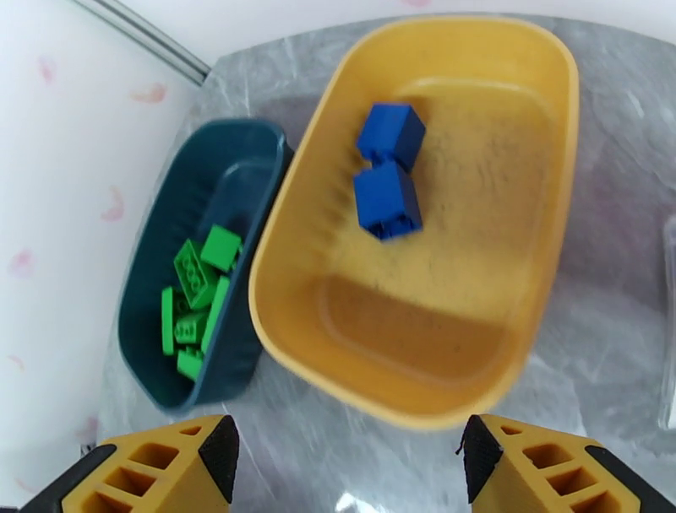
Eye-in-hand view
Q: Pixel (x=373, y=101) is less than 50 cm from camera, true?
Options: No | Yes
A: Yes
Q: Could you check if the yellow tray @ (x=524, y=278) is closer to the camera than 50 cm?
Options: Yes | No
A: Yes
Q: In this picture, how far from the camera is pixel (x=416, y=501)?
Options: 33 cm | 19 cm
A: 19 cm
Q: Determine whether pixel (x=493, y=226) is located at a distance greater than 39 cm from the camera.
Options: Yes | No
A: No
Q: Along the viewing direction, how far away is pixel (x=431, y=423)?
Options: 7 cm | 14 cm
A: 14 cm
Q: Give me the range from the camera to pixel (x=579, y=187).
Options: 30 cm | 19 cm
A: 19 cm
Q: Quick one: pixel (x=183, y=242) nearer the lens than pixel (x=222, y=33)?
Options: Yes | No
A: Yes
